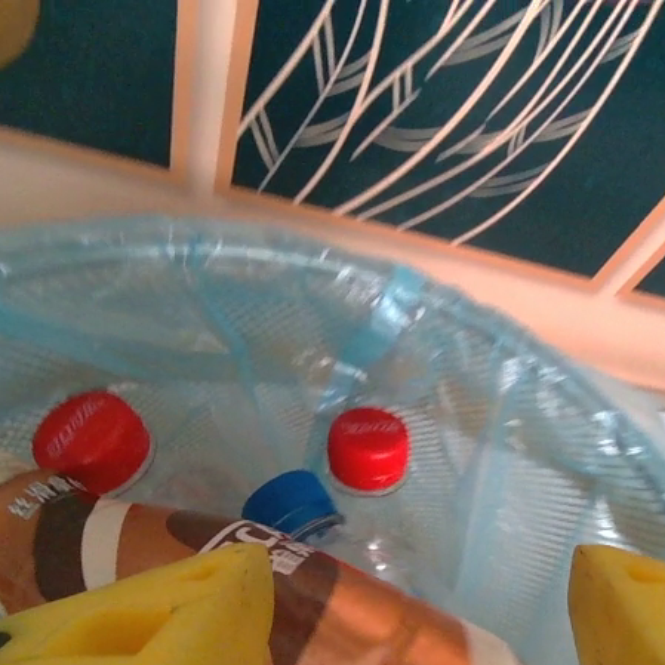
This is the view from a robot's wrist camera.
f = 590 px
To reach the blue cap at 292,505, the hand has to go left.
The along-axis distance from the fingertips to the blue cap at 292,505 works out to 3.3 inches.
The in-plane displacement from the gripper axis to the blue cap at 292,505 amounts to 1.6 inches to the left and 2.3 inches down.
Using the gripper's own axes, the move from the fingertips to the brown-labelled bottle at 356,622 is 0.5 inches to the left, 1.1 inches down and 0.5 inches forward.
